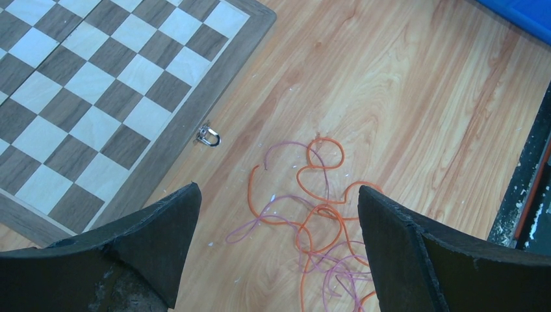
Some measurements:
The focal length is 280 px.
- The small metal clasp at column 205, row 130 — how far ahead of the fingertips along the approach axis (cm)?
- 10.5 centimeters.
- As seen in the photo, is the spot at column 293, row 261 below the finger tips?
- Yes.
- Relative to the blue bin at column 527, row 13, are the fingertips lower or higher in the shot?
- Lower.
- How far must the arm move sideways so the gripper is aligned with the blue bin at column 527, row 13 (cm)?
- Right by 28.8 centimeters.
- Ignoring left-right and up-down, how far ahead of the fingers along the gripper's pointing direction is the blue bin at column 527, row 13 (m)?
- 0.257 meters.
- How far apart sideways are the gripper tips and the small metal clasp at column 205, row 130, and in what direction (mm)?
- Left by 69 millimeters.
